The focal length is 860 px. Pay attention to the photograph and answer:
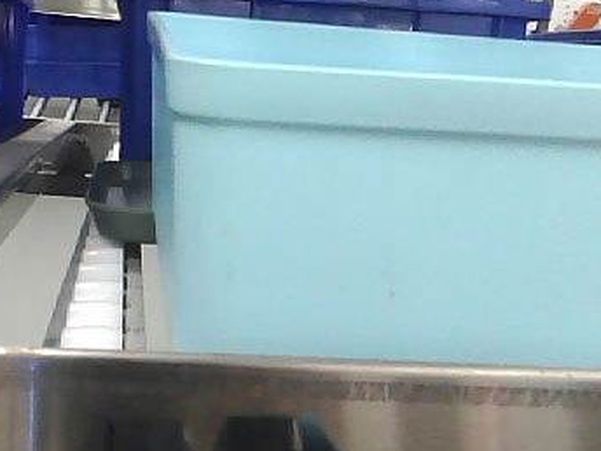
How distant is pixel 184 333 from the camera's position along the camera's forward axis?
11.32 inches

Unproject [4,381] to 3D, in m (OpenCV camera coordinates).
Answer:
(-0.079, 0.042, 0.225)

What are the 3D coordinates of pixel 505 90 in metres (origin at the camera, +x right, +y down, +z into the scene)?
(0.057, -0.038, 0.254)

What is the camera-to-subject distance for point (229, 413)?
0.25 meters

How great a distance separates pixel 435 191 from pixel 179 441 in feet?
0.59

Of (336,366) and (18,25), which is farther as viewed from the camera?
(18,25)

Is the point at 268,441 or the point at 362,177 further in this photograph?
the point at 362,177

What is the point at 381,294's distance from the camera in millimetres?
284

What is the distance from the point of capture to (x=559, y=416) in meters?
0.27

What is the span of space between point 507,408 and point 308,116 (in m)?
0.10

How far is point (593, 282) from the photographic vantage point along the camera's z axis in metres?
0.30

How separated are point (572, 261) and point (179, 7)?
463 mm

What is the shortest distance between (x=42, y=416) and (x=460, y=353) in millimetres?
138

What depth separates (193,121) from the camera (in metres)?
0.26

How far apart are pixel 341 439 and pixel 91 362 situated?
7.7 cm

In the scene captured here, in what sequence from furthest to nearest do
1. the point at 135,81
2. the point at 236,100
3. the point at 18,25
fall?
the point at 18,25
the point at 135,81
the point at 236,100

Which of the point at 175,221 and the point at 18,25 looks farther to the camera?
the point at 18,25

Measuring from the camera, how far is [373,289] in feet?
0.93

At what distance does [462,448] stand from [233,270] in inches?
3.40

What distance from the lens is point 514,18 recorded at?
72.4 cm

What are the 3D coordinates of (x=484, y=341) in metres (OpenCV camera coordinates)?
(0.060, 0.038, 0.294)

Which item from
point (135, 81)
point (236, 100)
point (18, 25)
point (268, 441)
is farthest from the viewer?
point (18, 25)

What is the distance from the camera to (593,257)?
29.3 centimetres
